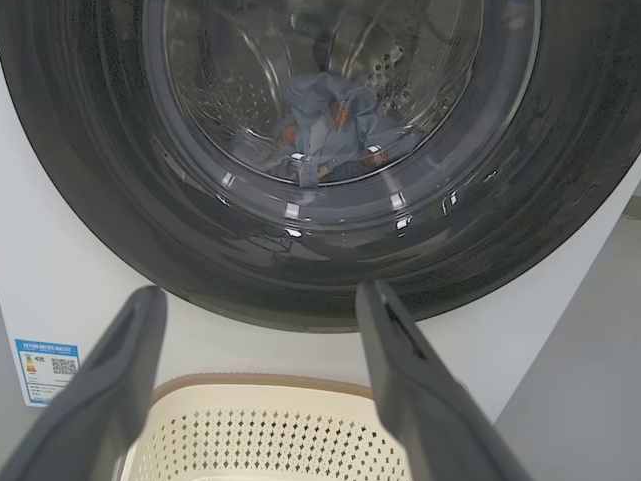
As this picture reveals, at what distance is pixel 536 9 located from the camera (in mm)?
343

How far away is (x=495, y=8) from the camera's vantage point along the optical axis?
355 millimetres

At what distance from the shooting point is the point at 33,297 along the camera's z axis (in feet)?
1.49

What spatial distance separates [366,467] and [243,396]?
160 millimetres

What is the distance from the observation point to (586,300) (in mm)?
982

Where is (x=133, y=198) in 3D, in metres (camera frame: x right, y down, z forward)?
(-0.149, -0.033, 0.374)

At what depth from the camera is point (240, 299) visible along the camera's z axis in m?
0.43

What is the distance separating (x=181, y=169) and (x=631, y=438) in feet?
2.35

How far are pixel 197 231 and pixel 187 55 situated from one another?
142mm

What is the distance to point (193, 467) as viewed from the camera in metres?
0.54

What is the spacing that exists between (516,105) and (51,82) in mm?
344

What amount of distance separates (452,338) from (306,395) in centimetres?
16.7

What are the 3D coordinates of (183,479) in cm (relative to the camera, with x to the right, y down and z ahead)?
(-15.1, 26.3, 53.5)

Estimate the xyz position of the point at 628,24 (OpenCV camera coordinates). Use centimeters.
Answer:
(20.5, -14.4, 32.8)

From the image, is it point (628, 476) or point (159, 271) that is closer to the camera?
point (159, 271)

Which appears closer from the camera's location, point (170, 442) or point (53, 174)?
point (53, 174)

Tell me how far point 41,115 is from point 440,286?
0.35 meters

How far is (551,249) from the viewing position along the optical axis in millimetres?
428

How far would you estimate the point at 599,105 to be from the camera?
36.1cm

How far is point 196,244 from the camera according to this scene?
15.90 inches

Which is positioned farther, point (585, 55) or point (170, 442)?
point (170, 442)
